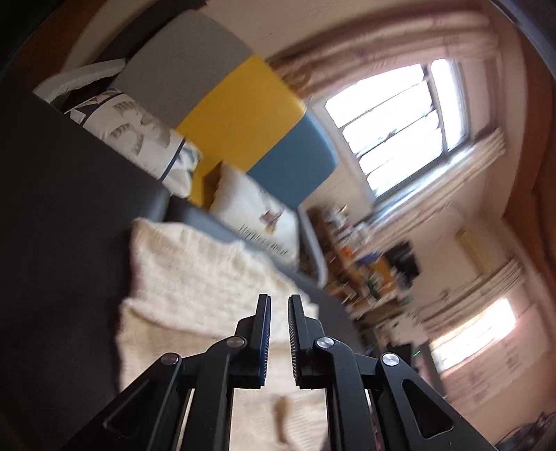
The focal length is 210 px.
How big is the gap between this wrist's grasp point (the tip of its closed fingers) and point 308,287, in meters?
0.61

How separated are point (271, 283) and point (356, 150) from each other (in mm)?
1294

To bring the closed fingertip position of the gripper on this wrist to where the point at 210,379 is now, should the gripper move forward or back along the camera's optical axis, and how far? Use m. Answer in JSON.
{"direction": "back", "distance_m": 0.075}

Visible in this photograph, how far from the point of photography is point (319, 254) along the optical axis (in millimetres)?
1040

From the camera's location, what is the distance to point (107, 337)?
166 mm

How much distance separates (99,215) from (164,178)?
0.34 m

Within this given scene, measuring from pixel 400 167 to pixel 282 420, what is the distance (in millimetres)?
1911

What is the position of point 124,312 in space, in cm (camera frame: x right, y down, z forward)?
(-17.3, 8.0, 18.7)

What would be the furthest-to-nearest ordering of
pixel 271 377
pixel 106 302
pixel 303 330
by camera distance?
pixel 271 377 → pixel 106 302 → pixel 303 330

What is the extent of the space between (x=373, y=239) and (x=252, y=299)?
1.57 metres

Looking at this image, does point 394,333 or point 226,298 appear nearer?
point 226,298

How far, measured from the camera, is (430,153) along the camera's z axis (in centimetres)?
147.2

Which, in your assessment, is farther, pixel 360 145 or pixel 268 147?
pixel 360 145

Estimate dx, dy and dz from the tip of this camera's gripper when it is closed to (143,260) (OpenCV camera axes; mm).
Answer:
(-174, -11, 107)

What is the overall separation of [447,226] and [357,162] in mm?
1954

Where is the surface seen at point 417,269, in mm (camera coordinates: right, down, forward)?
(1885, 374, 2449)

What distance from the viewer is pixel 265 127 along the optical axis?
800 mm

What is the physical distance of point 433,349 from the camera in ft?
6.88

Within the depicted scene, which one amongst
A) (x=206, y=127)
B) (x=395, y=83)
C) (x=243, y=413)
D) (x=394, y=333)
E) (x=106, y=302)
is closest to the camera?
(x=106, y=302)

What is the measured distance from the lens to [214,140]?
2.515 ft

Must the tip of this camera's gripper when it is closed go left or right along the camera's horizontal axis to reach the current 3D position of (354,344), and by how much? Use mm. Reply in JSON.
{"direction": "right", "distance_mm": 315}

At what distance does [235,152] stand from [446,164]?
6.076 ft

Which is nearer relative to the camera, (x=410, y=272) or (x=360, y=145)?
(x=360, y=145)

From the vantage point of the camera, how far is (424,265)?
2594 mm

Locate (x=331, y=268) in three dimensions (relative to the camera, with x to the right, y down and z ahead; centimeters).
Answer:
(35.1, 17.2, 136.9)

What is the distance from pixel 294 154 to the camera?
0.94 meters

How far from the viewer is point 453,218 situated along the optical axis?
2153 millimetres
